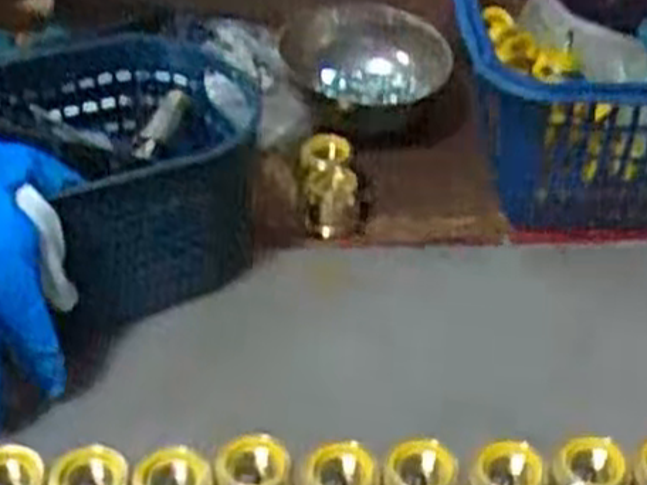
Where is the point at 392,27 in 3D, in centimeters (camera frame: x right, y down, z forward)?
(4.7, -14.5, 73.8)

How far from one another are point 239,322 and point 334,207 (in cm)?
11.0

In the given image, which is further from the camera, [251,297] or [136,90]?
[136,90]

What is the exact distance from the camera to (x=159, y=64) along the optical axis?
2.215 ft

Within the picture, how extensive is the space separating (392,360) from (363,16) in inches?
10.57

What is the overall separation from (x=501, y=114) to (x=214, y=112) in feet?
0.569

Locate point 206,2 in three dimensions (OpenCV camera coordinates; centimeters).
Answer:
(-8.5, -17.5, 81.1)

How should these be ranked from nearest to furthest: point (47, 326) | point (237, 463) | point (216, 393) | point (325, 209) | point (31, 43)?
1. point (237, 463)
2. point (47, 326)
3. point (216, 393)
4. point (325, 209)
5. point (31, 43)

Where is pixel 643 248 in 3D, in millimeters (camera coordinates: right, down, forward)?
(190, 4, 627)

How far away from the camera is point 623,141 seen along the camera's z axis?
0.579 m

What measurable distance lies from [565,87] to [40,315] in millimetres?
294

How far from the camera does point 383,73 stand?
2.478 feet

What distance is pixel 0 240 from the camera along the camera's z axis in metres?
0.494

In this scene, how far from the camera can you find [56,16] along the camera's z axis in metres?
0.803

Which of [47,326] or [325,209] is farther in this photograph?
[325,209]

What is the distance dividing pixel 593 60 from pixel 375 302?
0.198 meters

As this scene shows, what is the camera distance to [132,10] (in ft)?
2.551

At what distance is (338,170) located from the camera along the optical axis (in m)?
0.649

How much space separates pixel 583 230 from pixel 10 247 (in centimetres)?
33.4

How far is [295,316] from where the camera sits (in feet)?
1.924

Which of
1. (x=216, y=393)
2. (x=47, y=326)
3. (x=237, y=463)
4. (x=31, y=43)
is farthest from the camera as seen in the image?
(x=31, y=43)

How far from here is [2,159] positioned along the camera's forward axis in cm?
50.3

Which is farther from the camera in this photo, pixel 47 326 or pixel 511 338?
pixel 511 338
